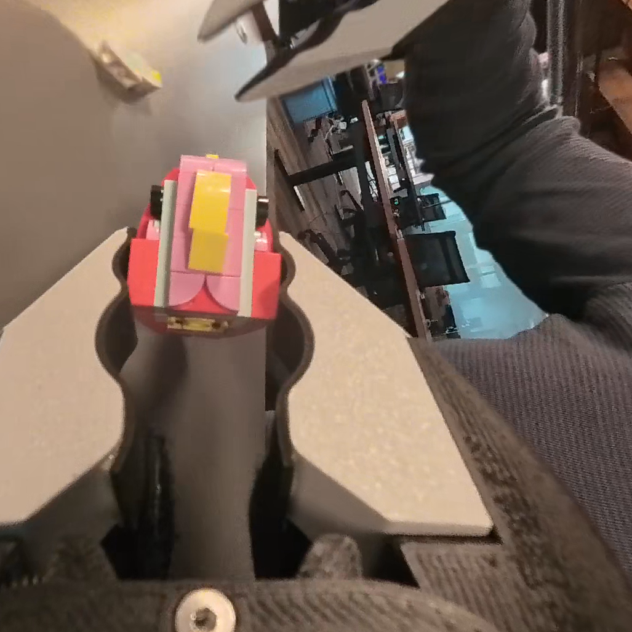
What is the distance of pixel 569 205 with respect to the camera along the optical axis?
0.406 metres

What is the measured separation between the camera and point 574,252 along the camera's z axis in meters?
0.396

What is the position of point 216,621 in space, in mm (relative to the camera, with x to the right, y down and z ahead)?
(-11, 32, 53)

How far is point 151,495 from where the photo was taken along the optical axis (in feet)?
0.481

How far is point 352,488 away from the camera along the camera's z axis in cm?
7.1

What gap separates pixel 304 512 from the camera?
0.076 meters

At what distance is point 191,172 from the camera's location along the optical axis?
0.371 feet

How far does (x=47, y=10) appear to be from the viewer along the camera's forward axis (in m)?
0.141

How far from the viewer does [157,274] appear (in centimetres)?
10.6

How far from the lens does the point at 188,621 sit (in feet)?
0.168
